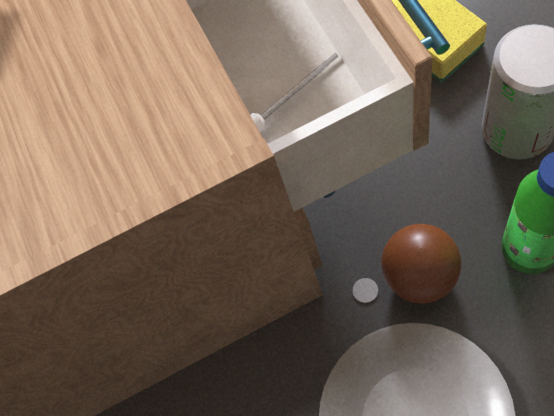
straight-line distance the bottle located at (544, 213) to the ball located at (421, 263) = 10.6 cm.
point-to-point distance the coin located at (365, 290)–the can located at (528, 90) = 21.8 cm.
the coin located at (365, 290) vs the bottle located at (544, 213) depth delta = 12.1 cm.
the ball located at (421, 263) camera depth = 61.5 cm.
farther of the spot at (257, 172) and the can located at (528, 90) = The can located at (528, 90).
more remote of the spot at (325, 52) and the spot at (401, 198) = The spot at (401, 198).
